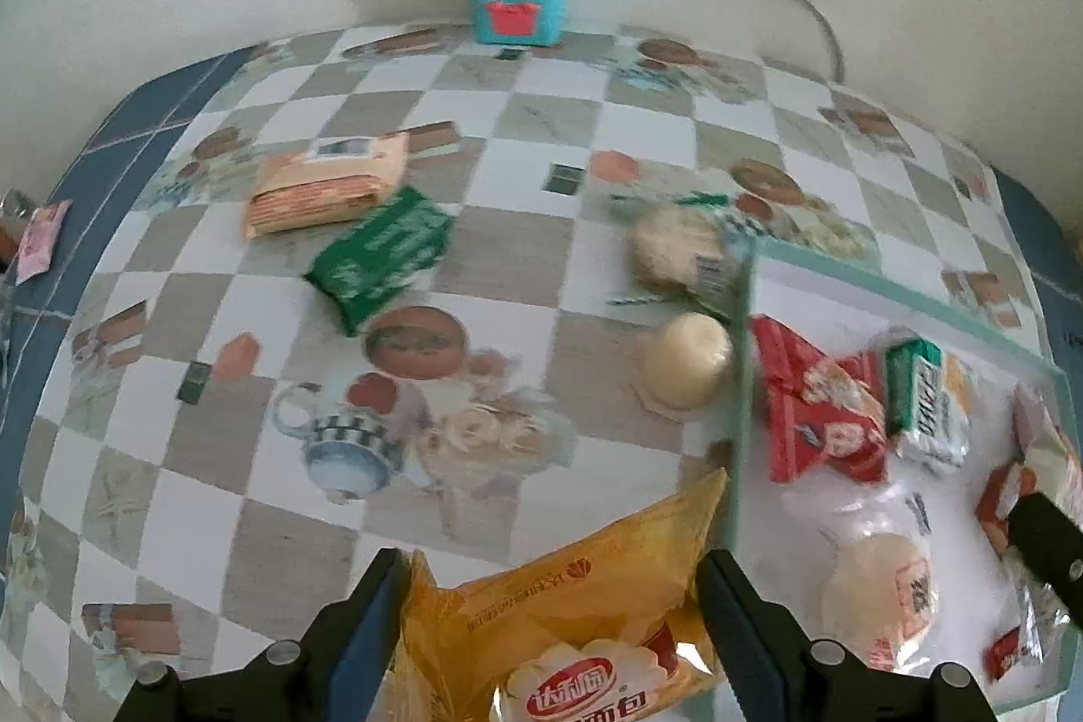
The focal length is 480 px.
1. in the image, relative to the pale bun at [690, 358], is the green-and-white packet at [929, 394] left or right? Answer in JSON.
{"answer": "right"}
2. The yellow bread packet at [569, 646]: which way does the round bun at [882, 590] have to move to get there, right or left? Answer in JSON.
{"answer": "left"}
3. When the yellow bread packet at [569, 646] is moved to the red packet at [820, 403], does it go right or left in the photo? Answer in JSON.
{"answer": "right"}
